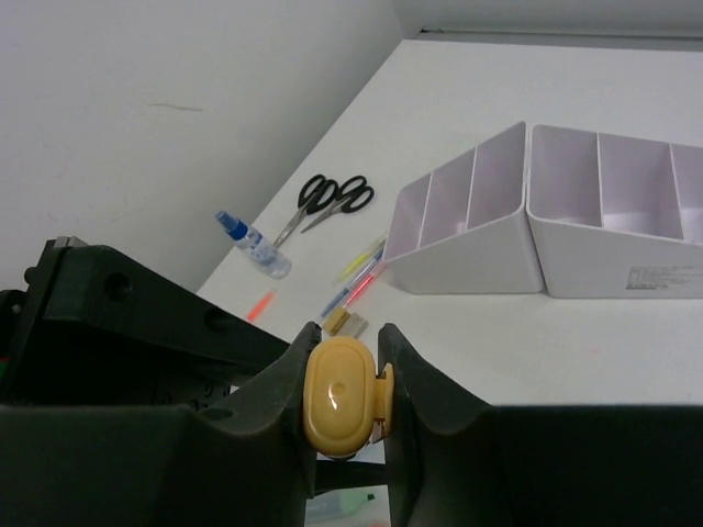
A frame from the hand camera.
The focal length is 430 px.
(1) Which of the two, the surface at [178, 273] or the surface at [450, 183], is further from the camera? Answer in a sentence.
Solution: Looking at the surface at [178, 273] and the surface at [450, 183], the one further back is the surface at [178, 273].
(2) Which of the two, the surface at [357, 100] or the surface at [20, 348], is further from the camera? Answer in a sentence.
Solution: Looking at the surface at [357, 100] and the surface at [20, 348], the one further back is the surface at [357, 100].
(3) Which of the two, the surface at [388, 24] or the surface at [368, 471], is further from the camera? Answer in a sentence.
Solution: Looking at the surface at [388, 24] and the surface at [368, 471], the one further back is the surface at [388, 24].
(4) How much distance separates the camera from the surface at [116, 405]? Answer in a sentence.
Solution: The surface at [116, 405] sits 126 mm from the camera.
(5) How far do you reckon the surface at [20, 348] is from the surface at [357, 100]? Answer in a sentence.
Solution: The Euclidean distance from the surface at [20, 348] to the surface at [357, 100] measures 677 mm.
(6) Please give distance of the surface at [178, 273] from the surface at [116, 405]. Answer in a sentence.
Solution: The surface at [178, 273] and the surface at [116, 405] sit about 628 mm from each other.
